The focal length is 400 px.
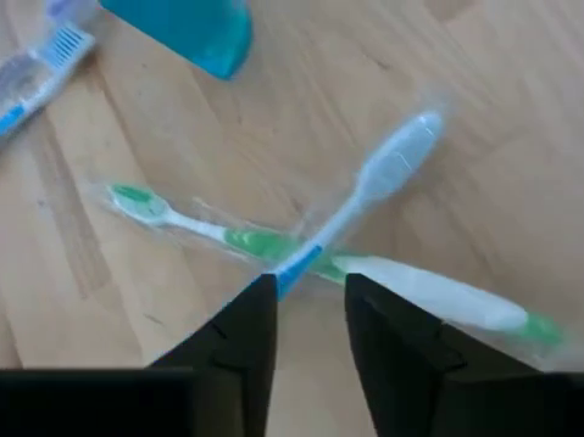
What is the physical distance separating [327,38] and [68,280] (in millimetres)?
183

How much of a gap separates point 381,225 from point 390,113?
1.61 inches

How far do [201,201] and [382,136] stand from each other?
0.273 ft

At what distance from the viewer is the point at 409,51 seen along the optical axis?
14.3 cm

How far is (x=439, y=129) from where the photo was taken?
13.8 centimetres

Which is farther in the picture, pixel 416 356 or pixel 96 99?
pixel 96 99

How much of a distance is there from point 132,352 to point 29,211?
11.1 cm

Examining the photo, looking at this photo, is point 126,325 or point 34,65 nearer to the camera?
point 126,325

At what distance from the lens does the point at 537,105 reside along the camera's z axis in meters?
0.127

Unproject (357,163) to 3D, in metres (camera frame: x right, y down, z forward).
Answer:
(0.024, -0.021, 0.149)

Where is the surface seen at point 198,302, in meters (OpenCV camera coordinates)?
(-0.043, 0.038, 0.177)

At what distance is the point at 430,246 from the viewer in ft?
0.455

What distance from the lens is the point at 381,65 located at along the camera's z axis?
147 millimetres

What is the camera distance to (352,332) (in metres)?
0.099

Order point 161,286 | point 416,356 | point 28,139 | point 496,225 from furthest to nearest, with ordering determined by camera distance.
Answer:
point 28,139
point 161,286
point 496,225
point 416,356

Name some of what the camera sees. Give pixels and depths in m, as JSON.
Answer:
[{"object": "teal bottle", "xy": [179, 29], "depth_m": 0.139}, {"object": "green toothbrush", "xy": [245, 239], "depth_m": 0.166}, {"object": "blue toothbrush", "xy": [350, 218], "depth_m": 0.148}]

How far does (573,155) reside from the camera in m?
0.123

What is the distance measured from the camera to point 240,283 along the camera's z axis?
0.168 metres
